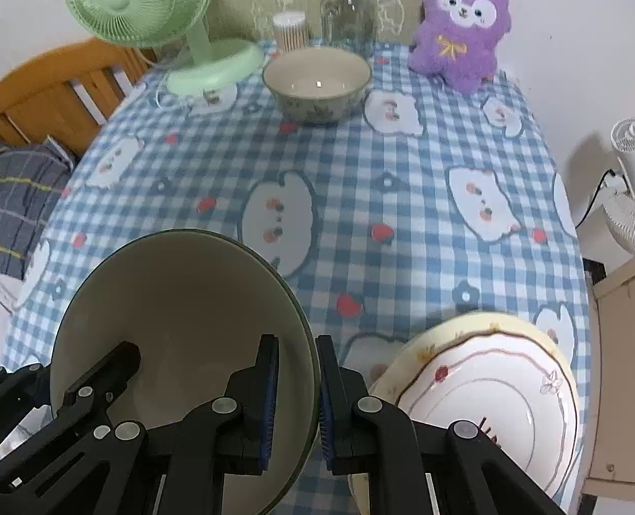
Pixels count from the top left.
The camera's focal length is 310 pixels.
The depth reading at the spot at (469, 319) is 216 mm.
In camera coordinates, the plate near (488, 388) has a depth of 203 mm.
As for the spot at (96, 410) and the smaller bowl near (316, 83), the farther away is the smaller bowl near (316, 83).
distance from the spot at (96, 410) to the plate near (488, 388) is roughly 253 mm
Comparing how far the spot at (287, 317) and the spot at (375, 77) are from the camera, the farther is the spot at (375, 77).
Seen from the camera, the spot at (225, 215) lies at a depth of 312 mm.
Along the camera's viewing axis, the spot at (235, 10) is 423 mm out.
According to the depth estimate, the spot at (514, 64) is 421 mm from the camera.
